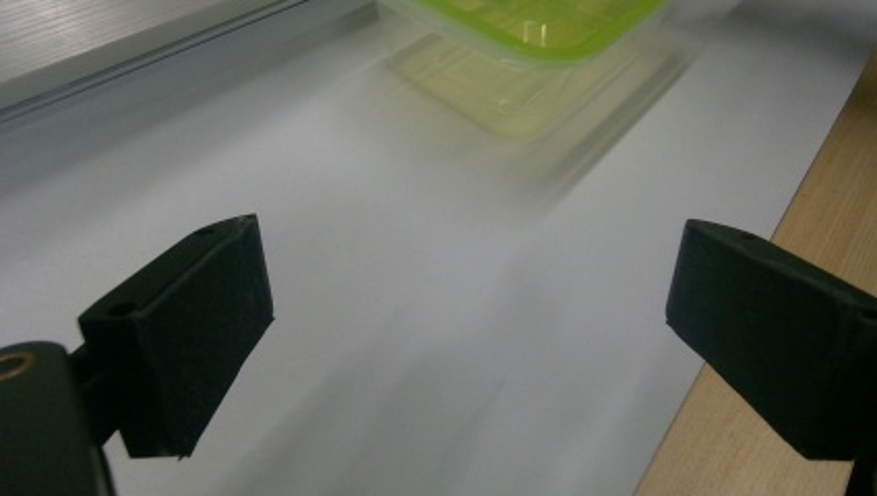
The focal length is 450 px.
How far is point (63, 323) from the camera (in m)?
0.13
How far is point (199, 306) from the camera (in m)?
0.08
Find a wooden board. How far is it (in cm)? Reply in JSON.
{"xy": [722, 455], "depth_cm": 13.6}
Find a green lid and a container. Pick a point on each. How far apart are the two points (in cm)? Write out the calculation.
Green lid: at (549, 29), depth ≈ 24.4 cm
Container: at (451, 46), depth ≈ 23.2 cm
Offset in the image plane ≈ 5.5 cm
Depth offset = 24.4 - 23.2 = 1.2 cm
Straight-line distance = √(offset in the image plane² + depth offset²) = √(5.5² + 1.2²) = 5.6 cm
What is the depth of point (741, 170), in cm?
20.0
